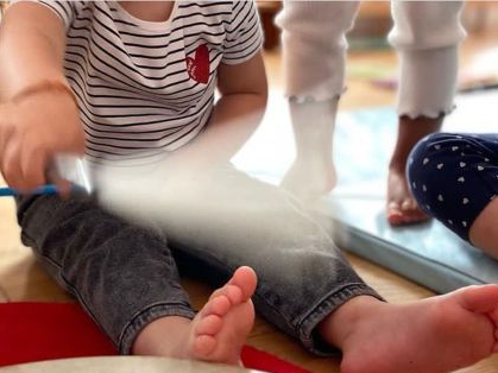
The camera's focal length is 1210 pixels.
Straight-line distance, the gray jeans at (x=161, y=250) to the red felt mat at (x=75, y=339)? about 0.120 m
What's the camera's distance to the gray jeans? about 1.184 m
